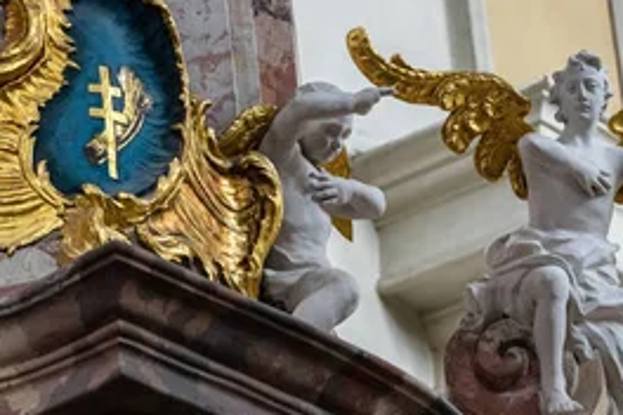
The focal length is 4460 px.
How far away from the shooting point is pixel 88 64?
34.6ft

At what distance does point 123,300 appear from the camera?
30.7ft

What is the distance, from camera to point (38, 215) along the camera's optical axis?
1021 cm

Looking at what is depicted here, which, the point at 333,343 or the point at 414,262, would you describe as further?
the point at 414,262

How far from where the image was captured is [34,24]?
10504 millimetres

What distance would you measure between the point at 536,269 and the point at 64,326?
1.90 meters

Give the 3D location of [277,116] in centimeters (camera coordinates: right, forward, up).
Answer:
(-8, 1076, 22)

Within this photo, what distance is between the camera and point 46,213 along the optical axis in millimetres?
10219

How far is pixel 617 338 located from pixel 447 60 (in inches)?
213

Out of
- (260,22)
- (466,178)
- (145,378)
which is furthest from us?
(466,178)

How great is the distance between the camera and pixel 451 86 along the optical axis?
37.2ft

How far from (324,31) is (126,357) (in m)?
6.47

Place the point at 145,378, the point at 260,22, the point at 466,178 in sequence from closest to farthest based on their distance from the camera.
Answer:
the point at 145,378, the point at 260,22, the point at 466,178

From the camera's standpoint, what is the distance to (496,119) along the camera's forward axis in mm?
11467

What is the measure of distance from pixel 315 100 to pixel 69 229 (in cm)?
82

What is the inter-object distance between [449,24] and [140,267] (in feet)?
23.7

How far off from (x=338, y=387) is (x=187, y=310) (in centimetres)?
45

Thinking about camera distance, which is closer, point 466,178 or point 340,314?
point 340,314

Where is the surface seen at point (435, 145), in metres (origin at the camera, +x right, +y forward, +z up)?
(0.43, 15.37, 0.22)

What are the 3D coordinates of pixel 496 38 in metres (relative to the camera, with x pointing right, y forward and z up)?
(0.69, 16.66, 0.63)

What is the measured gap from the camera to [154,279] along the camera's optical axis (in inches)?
369

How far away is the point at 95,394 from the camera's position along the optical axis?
933 cm

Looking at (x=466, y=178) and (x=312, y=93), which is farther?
(x=466, y=178)
